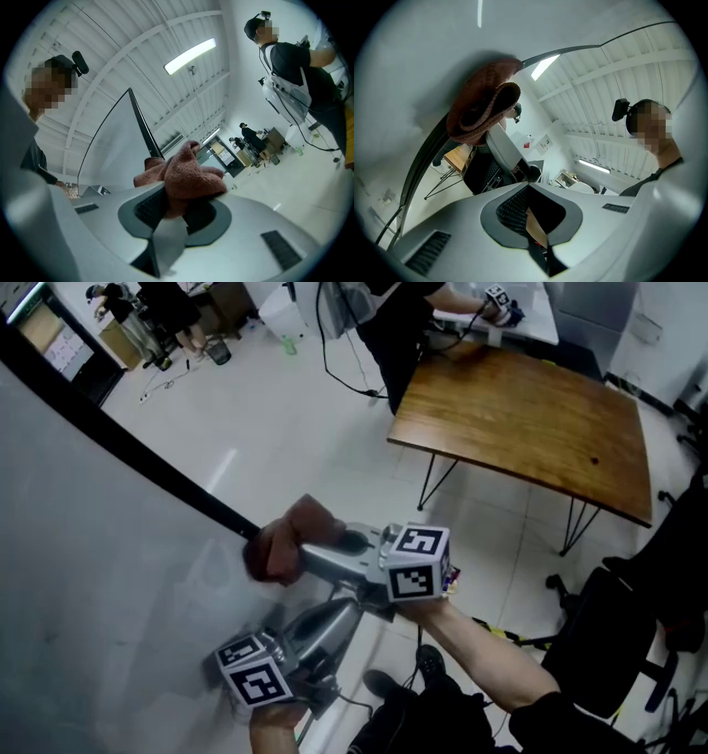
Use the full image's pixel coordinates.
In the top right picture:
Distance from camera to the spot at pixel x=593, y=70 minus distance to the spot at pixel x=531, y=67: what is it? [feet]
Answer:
-3.1 ft
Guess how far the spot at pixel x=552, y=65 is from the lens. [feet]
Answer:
4.8 ft
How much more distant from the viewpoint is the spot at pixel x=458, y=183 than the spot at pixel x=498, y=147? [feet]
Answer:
3.0 ft
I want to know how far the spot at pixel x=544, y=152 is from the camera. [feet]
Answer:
9.4 ft
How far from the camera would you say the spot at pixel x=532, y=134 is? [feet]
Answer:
9.2 ft
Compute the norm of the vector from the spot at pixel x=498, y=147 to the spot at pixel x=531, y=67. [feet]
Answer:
9.0 ft
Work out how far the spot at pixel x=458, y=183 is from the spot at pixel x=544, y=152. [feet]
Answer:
8.1 ft
